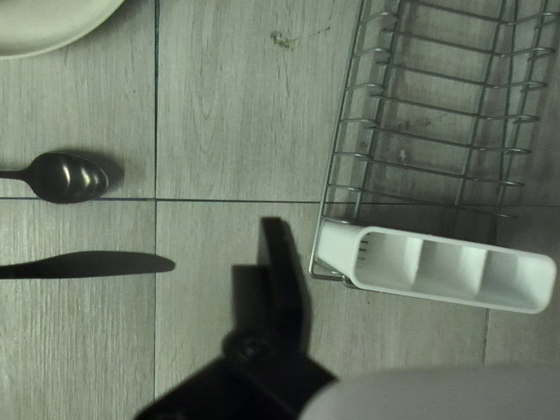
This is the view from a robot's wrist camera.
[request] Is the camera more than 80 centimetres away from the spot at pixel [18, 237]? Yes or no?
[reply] no
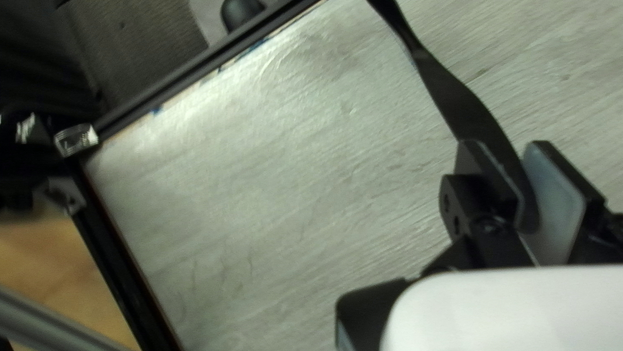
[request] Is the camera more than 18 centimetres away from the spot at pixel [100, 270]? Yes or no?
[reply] yes
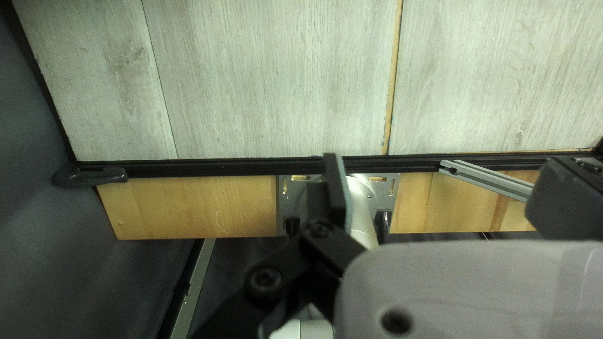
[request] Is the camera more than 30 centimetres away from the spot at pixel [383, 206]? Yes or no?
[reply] yes
